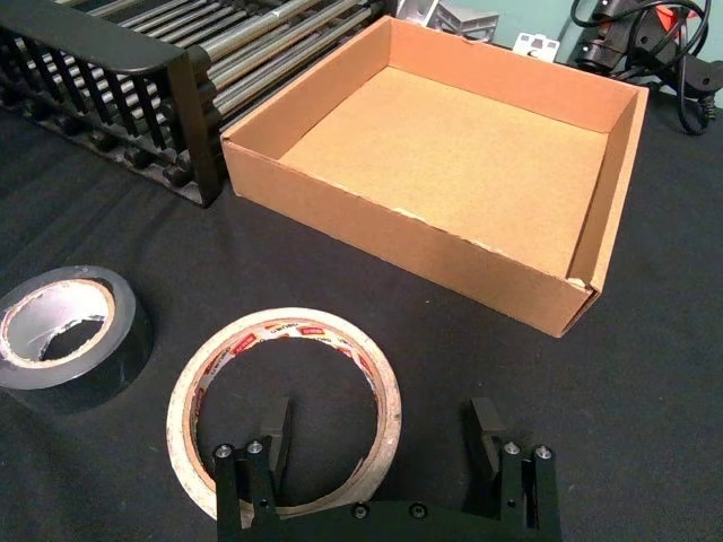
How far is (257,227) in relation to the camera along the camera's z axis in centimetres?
24.9

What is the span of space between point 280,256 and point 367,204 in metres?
0.057

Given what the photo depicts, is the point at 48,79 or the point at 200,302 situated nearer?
the point at 200,302

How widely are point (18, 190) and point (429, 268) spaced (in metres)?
0.243

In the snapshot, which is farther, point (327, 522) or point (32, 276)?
point (32, 276)

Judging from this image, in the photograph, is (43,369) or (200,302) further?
(200,302)

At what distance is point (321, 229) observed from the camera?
0.807 ft

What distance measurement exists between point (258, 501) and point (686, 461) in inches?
6.73

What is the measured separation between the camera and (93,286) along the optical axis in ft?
0.627

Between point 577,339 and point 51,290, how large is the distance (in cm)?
24.1

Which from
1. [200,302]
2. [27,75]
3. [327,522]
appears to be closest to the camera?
[327,522]

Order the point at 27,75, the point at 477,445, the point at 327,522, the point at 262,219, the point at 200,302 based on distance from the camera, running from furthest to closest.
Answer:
the point at 27,75 → the point at 262,219 → the point at 200,302 → the point at 477,445 → the point at 327,522

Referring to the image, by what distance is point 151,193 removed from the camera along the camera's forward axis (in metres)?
0.262

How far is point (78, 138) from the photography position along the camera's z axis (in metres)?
0.284

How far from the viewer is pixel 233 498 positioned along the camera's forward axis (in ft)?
0.460

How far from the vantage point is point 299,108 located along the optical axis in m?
0.287

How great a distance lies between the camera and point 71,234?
9.42 inches

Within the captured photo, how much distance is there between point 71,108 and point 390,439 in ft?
0.906

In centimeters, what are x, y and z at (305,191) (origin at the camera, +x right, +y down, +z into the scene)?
(-3.0, -4.4, 22.9)

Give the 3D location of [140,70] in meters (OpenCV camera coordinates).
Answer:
(-0.094, -0.087, 0.185)

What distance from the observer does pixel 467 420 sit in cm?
18.6

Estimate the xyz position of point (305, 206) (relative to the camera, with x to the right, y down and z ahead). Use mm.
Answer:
(-31, -38, 238)

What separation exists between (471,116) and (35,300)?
29.5 centimetres
